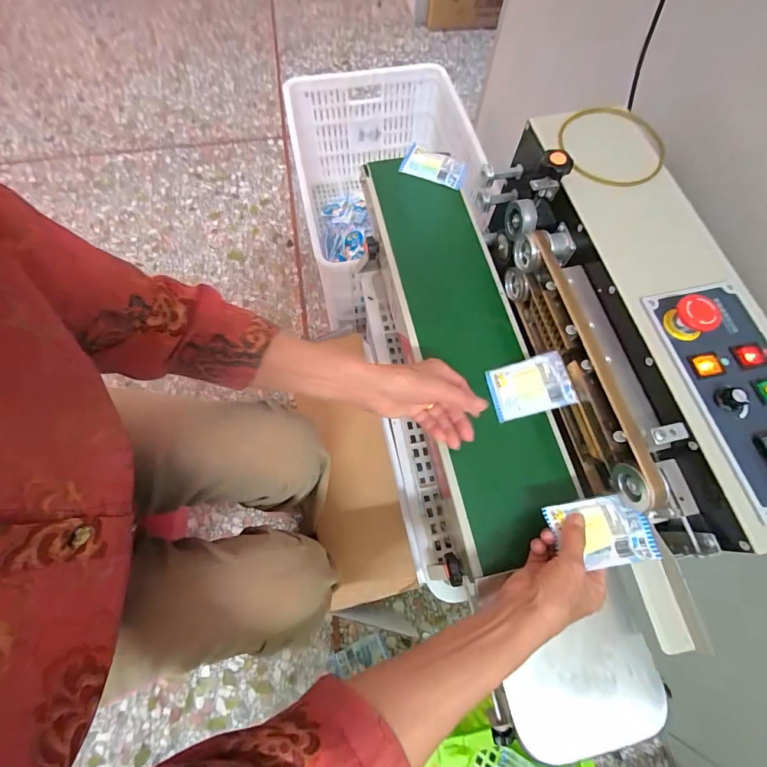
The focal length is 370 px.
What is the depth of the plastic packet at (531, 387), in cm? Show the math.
Edges: (491, 399), (568, 375)
Physical size ≈ 9.9 cm
Apparent size = √((568 − 491)² + (399 − 375)²) = 81 px
Depth = focal length × physical size / apparent size = 370 × 9.9 / 81 = 45.2 cm
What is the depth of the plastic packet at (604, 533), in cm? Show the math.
Edges: (555, 537), (650, 521)
Physical size ≈ 9.7 cm
Apparent size = √((650 − 555)² + (537 − 521)²) = 96 px
Depth = focal length × physical size / apparent size = 370 × 9.7 / 96 = 37.4 cm
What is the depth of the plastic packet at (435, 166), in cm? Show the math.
Edges: (403, 157), (463, 176)
Physical size ≈ 10.2 cm
Apparent size = √((463 − 403)² + (176 − 157)²) = 63 px
Depth = focal length × physical size / apparent size = 370 × 10.2 / 63 = 59.9 cm
